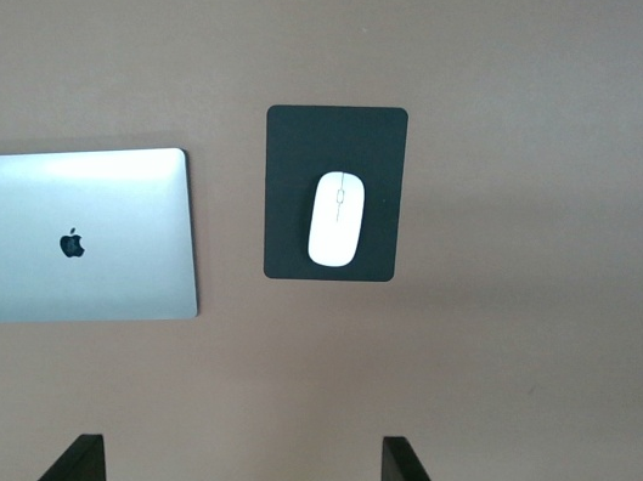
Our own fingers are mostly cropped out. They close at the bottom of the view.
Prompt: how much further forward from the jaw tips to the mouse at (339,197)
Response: 16in

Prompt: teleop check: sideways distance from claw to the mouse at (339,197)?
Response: Right by 3in

